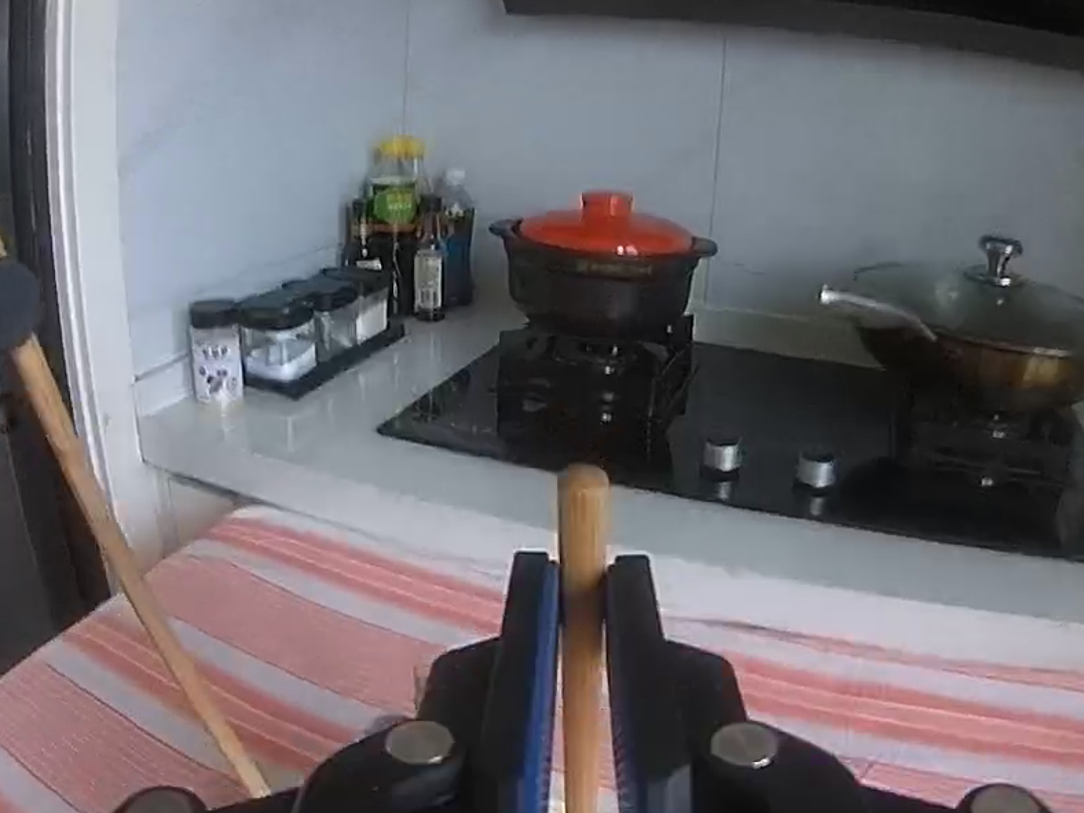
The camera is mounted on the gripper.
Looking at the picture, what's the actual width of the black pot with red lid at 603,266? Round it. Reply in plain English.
Best guess: 9 inches.
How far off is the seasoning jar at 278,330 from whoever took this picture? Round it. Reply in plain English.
35 inches, roughly.
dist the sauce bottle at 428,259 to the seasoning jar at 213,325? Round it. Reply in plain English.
Best guess: 16 inches.
